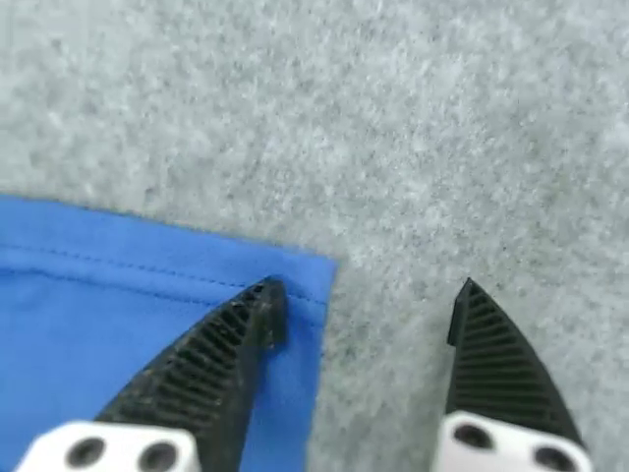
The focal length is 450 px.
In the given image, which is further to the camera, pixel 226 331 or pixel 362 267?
pixel 362 267

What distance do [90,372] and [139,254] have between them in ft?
0.112

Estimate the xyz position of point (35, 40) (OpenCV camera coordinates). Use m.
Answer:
(-0.072, -0.050, 0.118)

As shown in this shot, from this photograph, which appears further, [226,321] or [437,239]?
[437,239]

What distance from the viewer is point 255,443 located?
12.5cm

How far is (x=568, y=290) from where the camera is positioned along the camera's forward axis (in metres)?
0.145

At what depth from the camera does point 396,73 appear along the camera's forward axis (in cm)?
13.3

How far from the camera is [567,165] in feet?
0.472

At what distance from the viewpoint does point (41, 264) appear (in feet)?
0.405

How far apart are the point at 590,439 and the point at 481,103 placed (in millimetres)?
114

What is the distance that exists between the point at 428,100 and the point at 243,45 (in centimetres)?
5.7

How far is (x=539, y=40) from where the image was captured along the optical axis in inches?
5.51

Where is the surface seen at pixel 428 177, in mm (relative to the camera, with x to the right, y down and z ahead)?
(36, -16, 136)

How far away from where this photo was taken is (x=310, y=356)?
12.8 centimetres

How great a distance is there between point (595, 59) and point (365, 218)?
9.2 cm

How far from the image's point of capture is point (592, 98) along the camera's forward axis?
14.4 cm

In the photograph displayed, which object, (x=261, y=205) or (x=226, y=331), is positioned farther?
(x=261, y=205)
